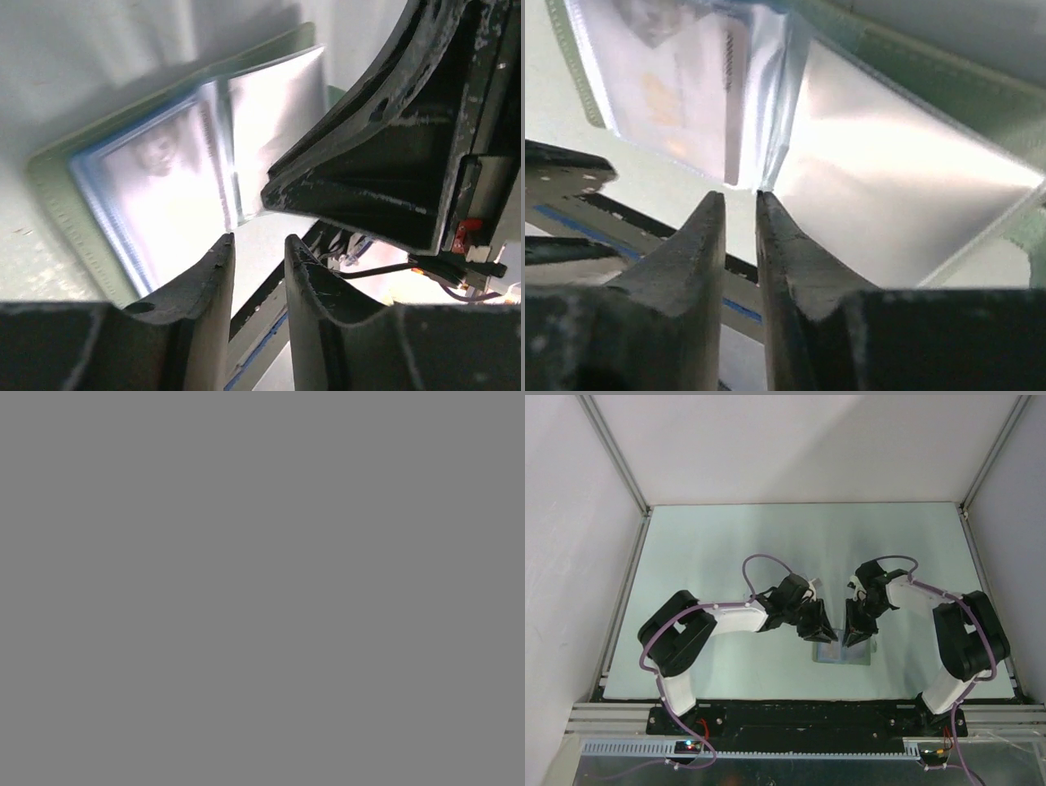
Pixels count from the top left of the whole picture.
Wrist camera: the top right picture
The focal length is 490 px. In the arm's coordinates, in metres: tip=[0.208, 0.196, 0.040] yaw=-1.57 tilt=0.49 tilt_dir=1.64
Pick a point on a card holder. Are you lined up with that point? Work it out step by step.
Card holder: at (982, 90)
Spot straight below the gripper: (773, 145)
Error right in the picture ~ 0.049 m
Error up in the picture ~ 0.050 m
Picture right, in the arm's axes = (cos(yaw), sin(yaw)) = (cos(-1.57), sin(-1.57)) = (0.001, -1.000)
Picture up, in the arm's axes = (-sin(yaw), cos(yaw)) = (1.000, 0.001)
Move = error right * picture right + error up * picture up = 0.049 * (0.001, -1.000) + 0.050 * (1.000, 0.001) = (0.050, -0.049) m
New position = tip + move = (0.208, 0.196) + (0.050, -0.049) = (0.258, 0.147) m
Length of the move = sqrt(0.050**2 + (-0.049)**2) = 0.070 m
Lined up (within 0.02 m)? 0.070 >= 0.02, so no
